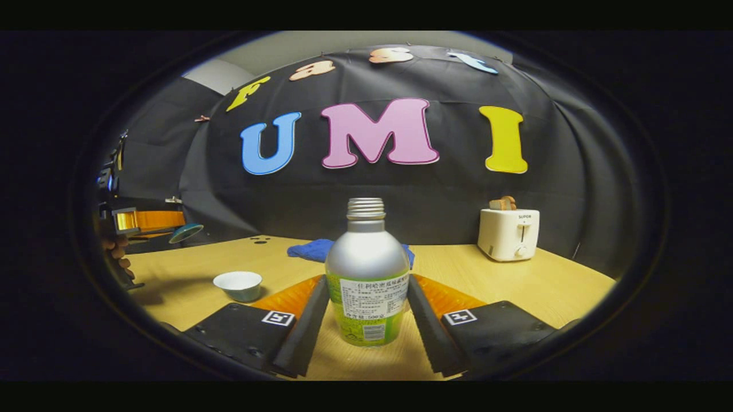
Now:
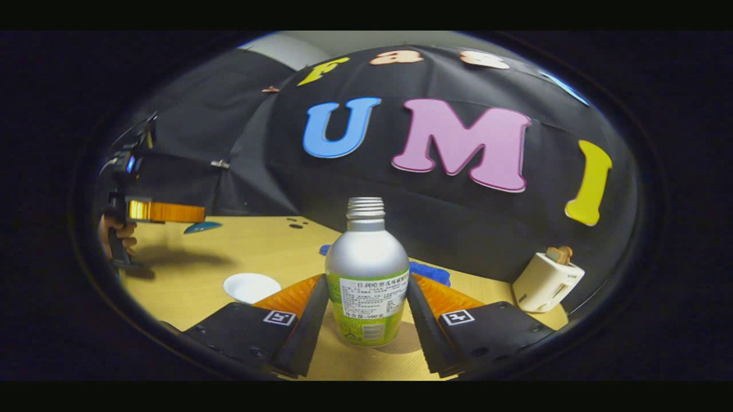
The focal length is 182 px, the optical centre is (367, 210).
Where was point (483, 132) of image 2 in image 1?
[389, 122]
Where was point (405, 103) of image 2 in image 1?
[322, 112]
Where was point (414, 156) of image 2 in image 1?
[339, 155]
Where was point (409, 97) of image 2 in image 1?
[324, 106]
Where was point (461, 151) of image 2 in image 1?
[375, 141]
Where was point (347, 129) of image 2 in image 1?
[278, 144]
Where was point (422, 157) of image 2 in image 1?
[346, 153]
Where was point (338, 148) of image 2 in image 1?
[275, 163]
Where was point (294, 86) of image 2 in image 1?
[223, 112]
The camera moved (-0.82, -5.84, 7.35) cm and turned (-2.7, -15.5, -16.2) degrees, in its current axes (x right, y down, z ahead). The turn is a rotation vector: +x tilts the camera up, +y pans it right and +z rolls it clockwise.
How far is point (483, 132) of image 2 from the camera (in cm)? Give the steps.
Match in image 1: (389, 122)
Lens distortion: too large to triangulate
Estimated depth ≈ 37.3 cm
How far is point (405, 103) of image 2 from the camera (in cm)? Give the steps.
Match in image 1: (322, 112)
Lens distortion: too large to triangulate
Estimated depth ≈ 45.3 cm
